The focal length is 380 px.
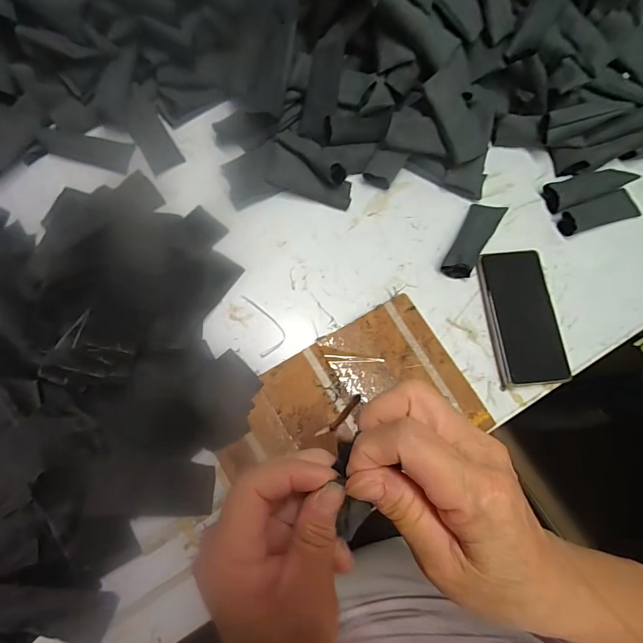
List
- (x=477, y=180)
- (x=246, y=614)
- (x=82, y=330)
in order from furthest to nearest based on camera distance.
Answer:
(x=477, y=180) → (x=82, y=330) → (x=246, y=614)

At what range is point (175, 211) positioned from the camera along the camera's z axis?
476 millimetres

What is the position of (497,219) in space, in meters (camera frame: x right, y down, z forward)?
(0.213, -0.121, 0.487)

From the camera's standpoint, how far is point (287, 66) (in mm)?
489

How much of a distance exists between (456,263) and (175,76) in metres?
0.420

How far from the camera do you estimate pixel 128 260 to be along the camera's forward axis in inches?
16.92

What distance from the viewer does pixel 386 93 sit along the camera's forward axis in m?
0.514

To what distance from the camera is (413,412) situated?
0.560 ft

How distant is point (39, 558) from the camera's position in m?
0.325

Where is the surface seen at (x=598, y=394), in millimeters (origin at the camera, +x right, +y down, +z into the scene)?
(537, 145, 761)

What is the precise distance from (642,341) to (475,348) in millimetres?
204

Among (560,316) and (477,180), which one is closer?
(560,316)

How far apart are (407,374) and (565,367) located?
0.175 meters

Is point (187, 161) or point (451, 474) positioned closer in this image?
point (451, 474)

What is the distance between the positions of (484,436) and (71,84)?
23.72 inches

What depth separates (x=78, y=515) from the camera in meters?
0.340

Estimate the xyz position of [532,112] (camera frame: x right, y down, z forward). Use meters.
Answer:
(0.267, -0.263, 0.522)

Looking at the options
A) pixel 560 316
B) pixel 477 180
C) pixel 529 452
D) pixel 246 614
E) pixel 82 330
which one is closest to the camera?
pixel 246 614

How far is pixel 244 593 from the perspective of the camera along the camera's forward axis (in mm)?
145

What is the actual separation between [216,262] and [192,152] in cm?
15.8

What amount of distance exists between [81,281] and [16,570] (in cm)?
27.6

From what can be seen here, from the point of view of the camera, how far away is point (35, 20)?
0.461 meters

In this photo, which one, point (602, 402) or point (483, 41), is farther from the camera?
point (602, 402)
